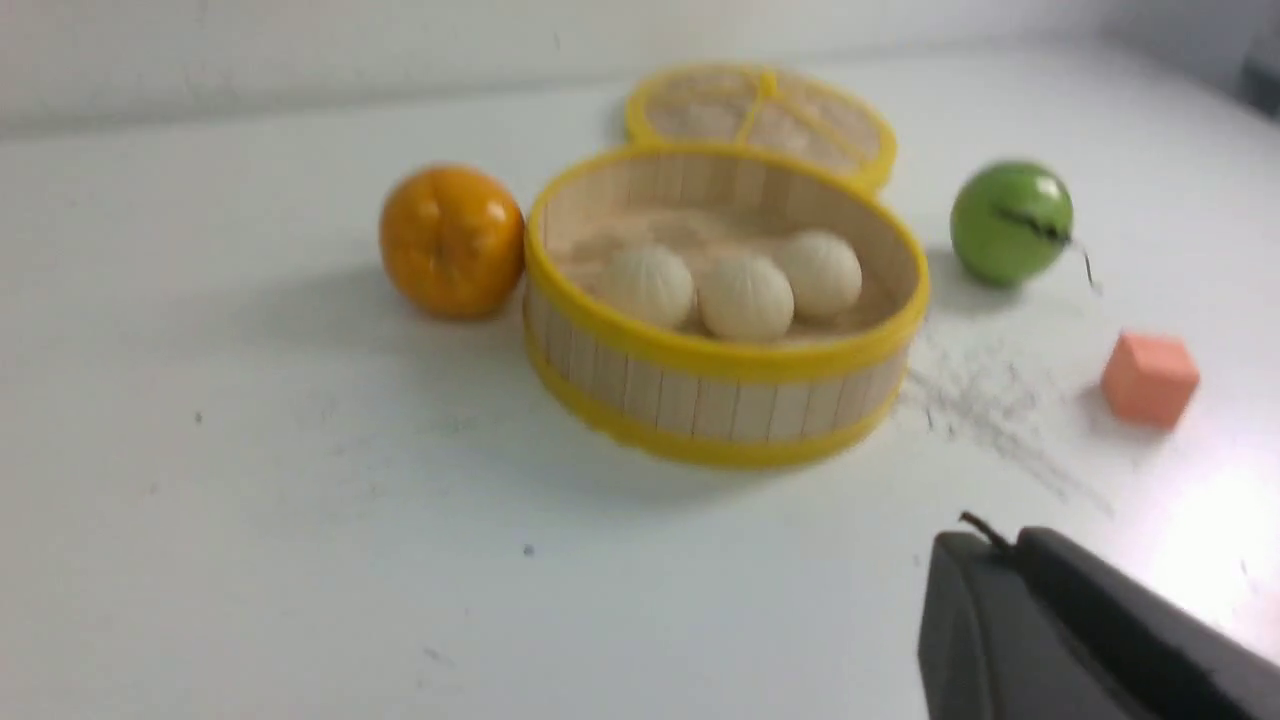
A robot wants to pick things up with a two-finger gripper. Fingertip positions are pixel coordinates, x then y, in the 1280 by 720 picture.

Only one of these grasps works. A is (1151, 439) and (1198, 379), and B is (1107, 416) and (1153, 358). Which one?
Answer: B

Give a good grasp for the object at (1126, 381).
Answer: [[1073, 380], [1206, 400]]

